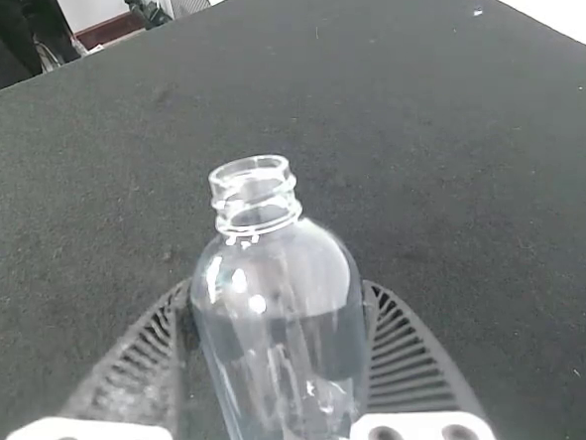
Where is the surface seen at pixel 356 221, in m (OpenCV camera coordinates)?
(0.039, 0.001, 0.274)

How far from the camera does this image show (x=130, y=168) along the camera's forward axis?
0.311 meters

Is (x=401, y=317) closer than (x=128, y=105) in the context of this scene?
Yes

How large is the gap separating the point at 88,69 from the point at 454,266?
12.54 inches

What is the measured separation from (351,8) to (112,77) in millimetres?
202

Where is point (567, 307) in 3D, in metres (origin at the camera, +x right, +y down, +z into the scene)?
(0.143, 0.045, 0.238)

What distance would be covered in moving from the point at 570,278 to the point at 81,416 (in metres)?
0.248

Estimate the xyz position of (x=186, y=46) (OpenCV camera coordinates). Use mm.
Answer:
(-87, -143, 369)

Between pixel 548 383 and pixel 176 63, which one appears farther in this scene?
pixel 176 63

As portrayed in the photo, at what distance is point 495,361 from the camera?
0.228 meters

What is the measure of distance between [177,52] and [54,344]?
239 millimetres

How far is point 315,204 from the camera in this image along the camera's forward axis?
0.927 ft

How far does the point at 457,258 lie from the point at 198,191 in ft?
0.542

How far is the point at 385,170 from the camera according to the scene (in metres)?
0.290

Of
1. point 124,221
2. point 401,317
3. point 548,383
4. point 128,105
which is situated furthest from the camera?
point 128,105

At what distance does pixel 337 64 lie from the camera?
341 millimetres

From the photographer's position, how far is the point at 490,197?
0.896ft

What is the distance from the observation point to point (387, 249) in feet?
0.862

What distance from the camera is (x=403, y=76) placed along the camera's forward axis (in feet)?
1.074

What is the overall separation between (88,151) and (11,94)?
0.103 m

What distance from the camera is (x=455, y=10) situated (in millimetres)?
356

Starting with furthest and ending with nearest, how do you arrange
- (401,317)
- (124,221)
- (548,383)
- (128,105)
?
(128,105), (124,221), (548,383), (401,317)

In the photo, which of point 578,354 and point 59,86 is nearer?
point 578,354
